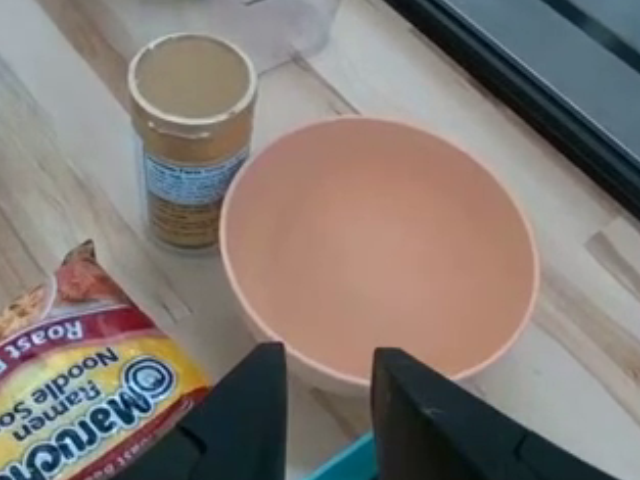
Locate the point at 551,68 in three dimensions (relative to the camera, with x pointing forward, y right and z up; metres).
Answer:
(1.908, 0.636, 0.475)

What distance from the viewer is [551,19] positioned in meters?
2.035

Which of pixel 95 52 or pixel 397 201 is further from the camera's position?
pixel 95 52

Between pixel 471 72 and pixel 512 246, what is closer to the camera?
pixel 512 246

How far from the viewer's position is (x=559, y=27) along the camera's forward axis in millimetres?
2015

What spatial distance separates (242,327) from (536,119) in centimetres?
25.8

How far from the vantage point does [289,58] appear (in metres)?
0.472

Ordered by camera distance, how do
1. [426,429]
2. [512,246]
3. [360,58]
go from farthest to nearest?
[360,58] > [512,246] > [426,429]

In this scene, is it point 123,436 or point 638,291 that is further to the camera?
point 638,291

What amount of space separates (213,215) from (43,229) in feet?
0.347

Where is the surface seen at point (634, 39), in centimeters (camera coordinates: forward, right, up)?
(203.6, 92.0, 58.7)

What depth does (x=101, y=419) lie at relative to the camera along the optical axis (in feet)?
0.864

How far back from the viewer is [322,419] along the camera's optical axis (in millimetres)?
335

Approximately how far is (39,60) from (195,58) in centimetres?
18.8

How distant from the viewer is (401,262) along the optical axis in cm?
37.2

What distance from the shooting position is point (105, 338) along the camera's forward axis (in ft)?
0.940

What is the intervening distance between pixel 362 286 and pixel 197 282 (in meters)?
0.092

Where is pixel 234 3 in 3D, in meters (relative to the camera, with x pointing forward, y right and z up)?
(0.396, -0.052, 0.141)

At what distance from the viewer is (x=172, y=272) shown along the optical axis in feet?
1.203

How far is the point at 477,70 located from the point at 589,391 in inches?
9.45

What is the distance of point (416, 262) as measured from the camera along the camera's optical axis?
370 mm

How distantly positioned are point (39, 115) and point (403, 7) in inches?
11.08

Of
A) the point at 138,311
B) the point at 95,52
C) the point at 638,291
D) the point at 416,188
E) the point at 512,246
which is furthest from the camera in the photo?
the point at 95,52
